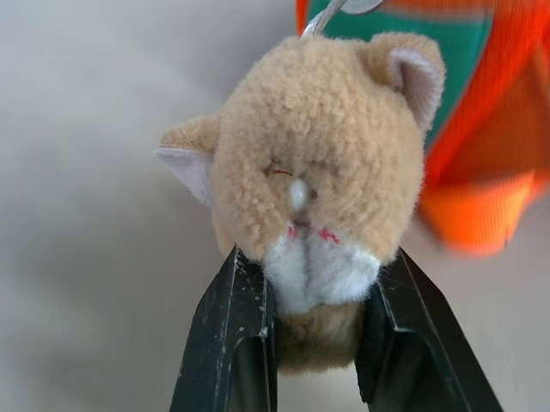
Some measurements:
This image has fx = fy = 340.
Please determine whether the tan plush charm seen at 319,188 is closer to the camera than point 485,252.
Yes.
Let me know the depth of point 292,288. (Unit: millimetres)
66 millimetres.
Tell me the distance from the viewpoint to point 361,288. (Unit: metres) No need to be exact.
0.06 metres.
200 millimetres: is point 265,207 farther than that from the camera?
No.
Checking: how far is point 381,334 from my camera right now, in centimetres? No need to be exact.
6 centimetres.
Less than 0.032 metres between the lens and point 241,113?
No.
